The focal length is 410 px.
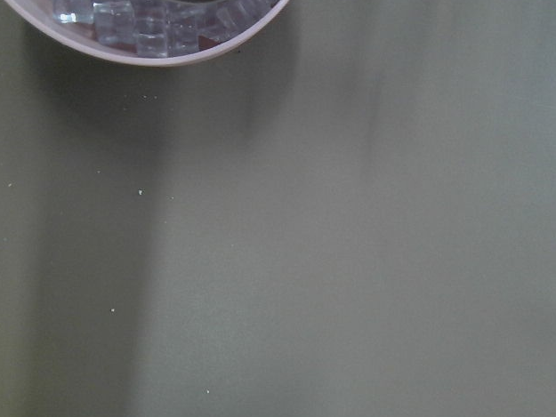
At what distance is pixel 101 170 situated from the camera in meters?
0.317

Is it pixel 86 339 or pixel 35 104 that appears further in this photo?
pixel 86 339

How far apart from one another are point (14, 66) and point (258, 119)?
18.4 centimetres

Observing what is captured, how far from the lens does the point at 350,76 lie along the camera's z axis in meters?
0.322

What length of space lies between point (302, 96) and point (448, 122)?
0.396 feet

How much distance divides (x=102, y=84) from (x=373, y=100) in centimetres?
20.8

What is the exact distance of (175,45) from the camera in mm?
264

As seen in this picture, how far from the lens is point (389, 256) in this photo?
0.339 meters

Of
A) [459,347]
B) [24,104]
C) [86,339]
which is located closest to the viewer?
[24,104]

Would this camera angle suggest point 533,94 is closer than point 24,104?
No

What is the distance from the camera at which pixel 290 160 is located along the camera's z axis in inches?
12.83

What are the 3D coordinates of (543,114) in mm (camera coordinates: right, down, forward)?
(218, -77, 335)

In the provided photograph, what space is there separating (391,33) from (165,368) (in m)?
0.324

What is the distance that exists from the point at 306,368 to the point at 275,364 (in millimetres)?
26

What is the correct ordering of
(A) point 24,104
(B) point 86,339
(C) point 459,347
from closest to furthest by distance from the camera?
(A) point 24,104
(B) point 86,339
(C) point 459,347

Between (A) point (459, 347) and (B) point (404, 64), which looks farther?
(A) point (459, 347)

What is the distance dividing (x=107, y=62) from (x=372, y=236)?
24.6 centimetres

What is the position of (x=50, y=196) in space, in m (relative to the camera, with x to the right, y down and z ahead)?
(-0.175, -0.010, 0.317)

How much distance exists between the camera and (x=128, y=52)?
26.3 cm

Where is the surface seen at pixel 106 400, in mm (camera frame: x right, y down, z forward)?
(-140, 157, 337)

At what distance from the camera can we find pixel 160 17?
25.9 centimetres

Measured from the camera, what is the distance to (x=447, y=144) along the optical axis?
0.332 meters

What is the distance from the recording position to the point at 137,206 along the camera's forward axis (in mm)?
322
